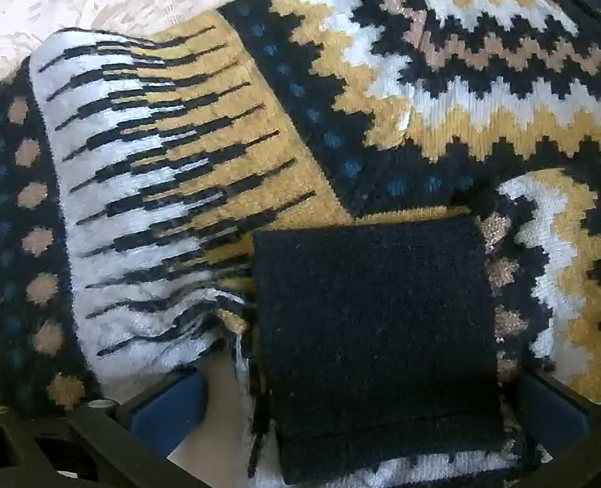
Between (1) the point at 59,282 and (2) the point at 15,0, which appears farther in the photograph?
(2) the point at 15,0

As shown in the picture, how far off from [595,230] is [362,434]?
0.316 ft

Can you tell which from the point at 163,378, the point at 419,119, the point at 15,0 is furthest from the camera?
the point at 15,0

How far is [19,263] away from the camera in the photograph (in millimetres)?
138

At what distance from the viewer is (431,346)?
4.68 inches

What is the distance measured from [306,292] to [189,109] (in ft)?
0.253

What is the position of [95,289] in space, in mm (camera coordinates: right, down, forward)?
(-61, 13, 132)

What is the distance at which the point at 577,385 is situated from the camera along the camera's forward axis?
11.3cm

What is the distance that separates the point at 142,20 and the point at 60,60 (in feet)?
0.162

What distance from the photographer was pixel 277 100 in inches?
6.21

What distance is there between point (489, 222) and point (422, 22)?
9.1 centimetres

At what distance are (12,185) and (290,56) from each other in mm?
112

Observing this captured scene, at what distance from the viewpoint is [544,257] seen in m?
0.129

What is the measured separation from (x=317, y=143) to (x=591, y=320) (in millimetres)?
100

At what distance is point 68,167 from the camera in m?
0.146

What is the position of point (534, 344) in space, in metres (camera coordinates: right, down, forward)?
(0.064, 0.028, 0.119)

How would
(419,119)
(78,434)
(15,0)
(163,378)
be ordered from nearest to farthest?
(78,434) < (163,378) < (419,119) < (15,0)

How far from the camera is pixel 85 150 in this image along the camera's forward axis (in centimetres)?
14.6

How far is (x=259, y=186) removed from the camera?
0.144m

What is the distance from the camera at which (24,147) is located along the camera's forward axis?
0.154 metres

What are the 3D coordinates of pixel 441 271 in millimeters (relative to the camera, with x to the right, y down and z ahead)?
(38, 7, 126)

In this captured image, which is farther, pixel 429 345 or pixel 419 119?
pixel 419 119

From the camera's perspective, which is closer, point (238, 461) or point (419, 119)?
point (238, 461)
